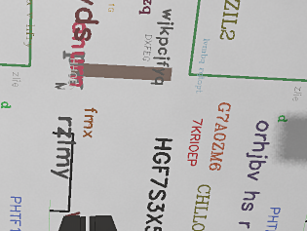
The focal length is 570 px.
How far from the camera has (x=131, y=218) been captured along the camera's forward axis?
0.710 feet

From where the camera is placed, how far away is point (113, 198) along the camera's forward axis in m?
0.212

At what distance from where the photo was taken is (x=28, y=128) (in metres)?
0.197

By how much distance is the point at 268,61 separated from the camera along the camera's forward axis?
0.651 ft

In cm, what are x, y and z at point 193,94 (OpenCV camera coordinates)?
(1.4, -0.7, 20.0)

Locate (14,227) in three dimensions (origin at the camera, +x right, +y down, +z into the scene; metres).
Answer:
(-0.052, 0.042, 0.212)

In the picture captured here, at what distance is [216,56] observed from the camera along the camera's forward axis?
0.641 ft

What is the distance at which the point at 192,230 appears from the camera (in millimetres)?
222

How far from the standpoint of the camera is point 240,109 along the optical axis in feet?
0.670

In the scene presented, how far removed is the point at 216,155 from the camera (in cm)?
21.0

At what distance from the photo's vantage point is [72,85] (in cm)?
19.3

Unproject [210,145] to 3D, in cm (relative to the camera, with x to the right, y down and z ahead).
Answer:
(2.0, 1.1, 20.8)
